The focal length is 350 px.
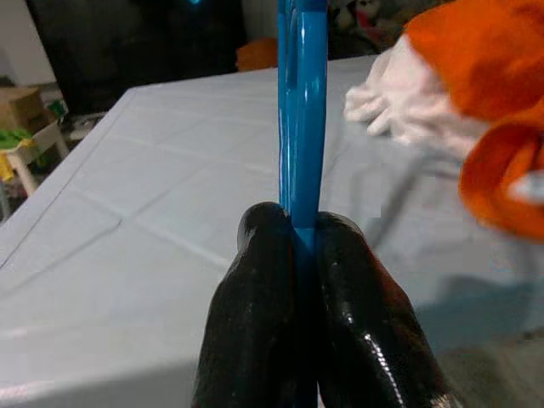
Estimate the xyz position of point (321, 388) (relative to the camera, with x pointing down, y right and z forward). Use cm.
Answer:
(3.7, 0.9, 6.9)

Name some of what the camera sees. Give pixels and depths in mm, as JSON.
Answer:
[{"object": "blue bar", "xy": [299, 127], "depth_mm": 76}]

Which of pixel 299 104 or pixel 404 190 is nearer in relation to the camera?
pixel 299 104

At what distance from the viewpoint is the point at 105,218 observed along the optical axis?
0.771ft

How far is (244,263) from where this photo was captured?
68 mm

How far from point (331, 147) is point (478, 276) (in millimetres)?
179

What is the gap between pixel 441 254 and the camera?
6.87 inches

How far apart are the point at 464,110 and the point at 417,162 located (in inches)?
1.93

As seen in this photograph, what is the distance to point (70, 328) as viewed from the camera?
0.488 feet

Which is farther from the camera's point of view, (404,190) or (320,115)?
(404,190)

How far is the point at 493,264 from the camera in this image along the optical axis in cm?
16.6

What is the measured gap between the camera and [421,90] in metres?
0.29

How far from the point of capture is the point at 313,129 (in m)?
0.08

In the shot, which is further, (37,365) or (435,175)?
(435,175)

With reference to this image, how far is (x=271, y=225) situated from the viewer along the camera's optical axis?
7.8 centimetres

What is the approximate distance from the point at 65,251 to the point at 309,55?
0.643 feet

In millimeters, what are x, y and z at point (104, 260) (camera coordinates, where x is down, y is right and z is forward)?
(32, -96, 193)

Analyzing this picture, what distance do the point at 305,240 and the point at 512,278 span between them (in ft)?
0.43
